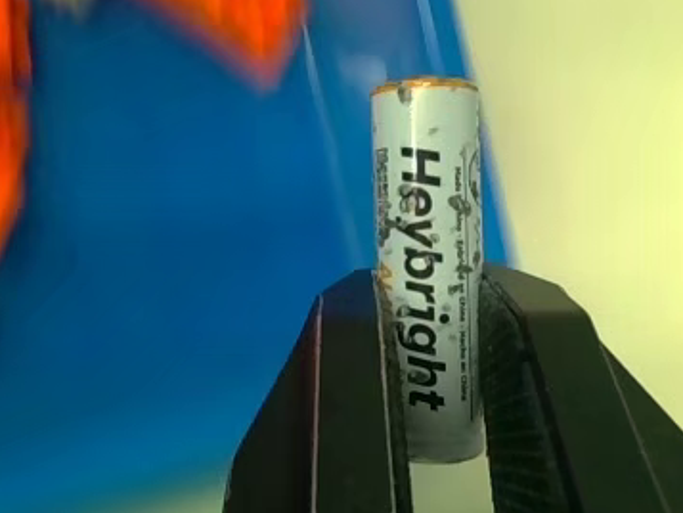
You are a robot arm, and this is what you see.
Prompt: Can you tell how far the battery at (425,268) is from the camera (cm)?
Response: 8.8 cm.

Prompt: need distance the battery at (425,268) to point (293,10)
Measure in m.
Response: 0.144 m.

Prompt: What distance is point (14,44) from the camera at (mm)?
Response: 184 mm.

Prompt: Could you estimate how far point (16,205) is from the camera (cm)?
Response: 18.0 cm.

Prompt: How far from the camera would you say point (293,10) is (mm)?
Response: 211 mm.

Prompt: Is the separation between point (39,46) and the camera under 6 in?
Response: No.

